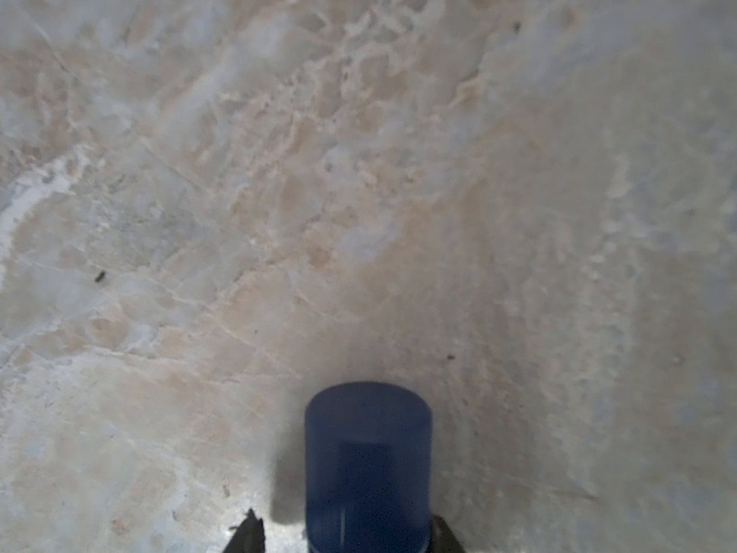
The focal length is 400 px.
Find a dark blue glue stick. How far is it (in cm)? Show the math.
Position in the image: (344, 484)
Edges: (306, 512), (429, 512)
Span in pixels = 429 - 306 = 123 px
Real span ≈ 2.4 cm
Distance = focal length × real span / span in pixels = 400 × 2.4 / 123 = 7.8 cm
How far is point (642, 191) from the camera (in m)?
0.075
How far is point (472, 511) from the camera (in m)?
0.094
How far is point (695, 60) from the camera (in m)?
0.070
